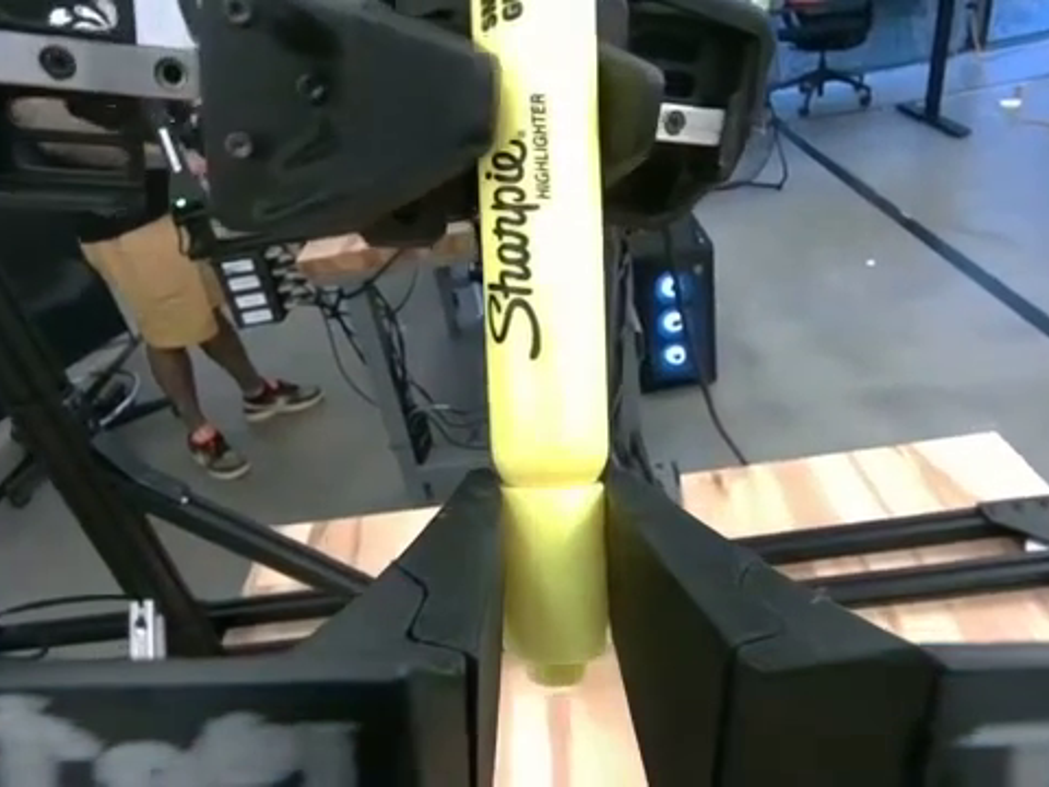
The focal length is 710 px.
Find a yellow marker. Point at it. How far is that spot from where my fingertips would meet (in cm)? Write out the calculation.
Where the fingertips would meet: pixel (563, 509), depth ~ 10.9 cm
Yellow marker: pixel (540, 167), depth ~ 9.4 cm
Forward = object depth - fingertip depth = 9.4 - 10.9 = -1.5 cm
Right of the fingertips ~ -0.4 cm
Down from the fingertips ~ -4.8 cm
Distance = sqrt(forward**2 + right**2 + down**2) = sqrt((-1.5)**2 + (-0.4)**2 + (-4.8)**2) = 5.0 cm
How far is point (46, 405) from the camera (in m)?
0.465
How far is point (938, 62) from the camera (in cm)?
421.1
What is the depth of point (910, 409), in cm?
203.0
